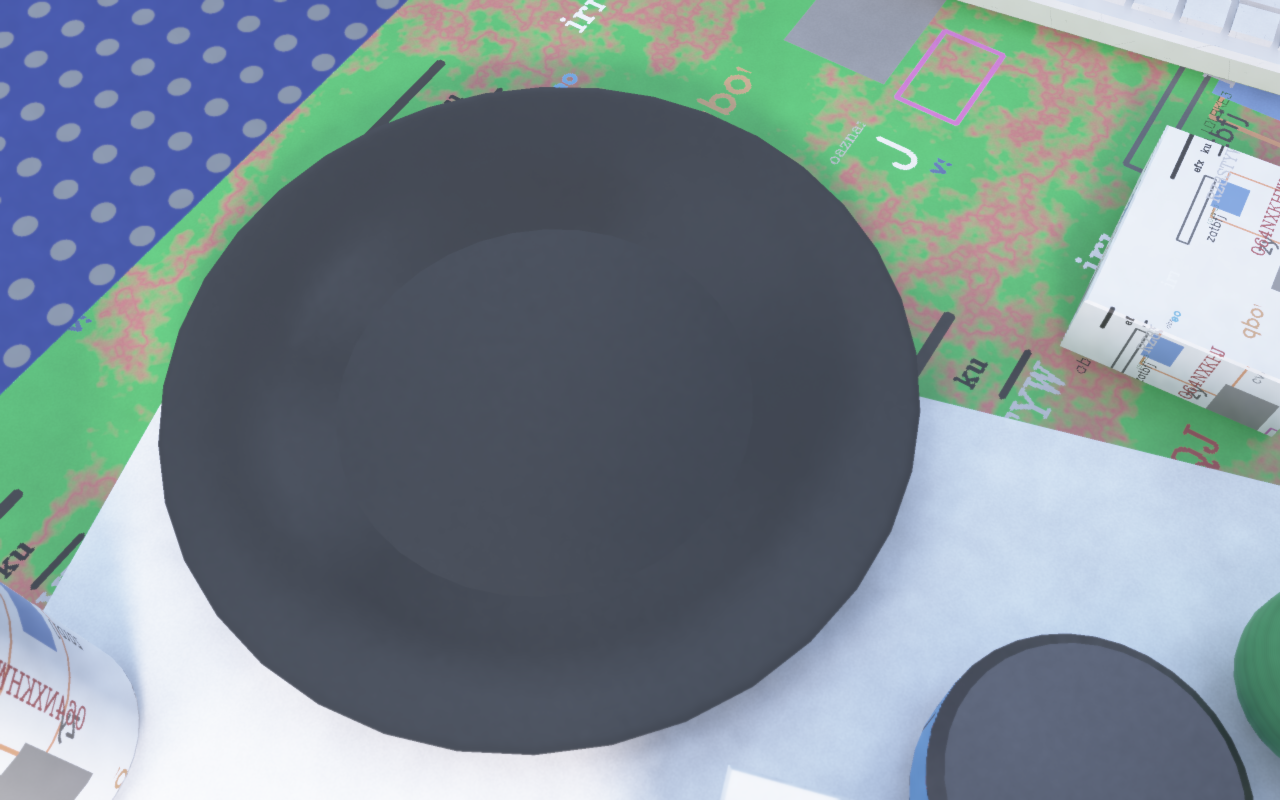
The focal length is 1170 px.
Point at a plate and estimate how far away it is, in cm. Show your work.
Location: (539, 420)
Edges: (160, 464), (917, 377)
Size in the image = sqrt((917 - 160)^2 + (464 - 377)^2) = 762 px
Physical size ≈ 24.5 cm
Distance from the camera = focal length * physical size / size in the image = 1170 * 24.5 / 762 = 37.6 cm
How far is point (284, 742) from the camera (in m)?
0.354
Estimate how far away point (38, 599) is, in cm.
37.8
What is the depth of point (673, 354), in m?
0.410
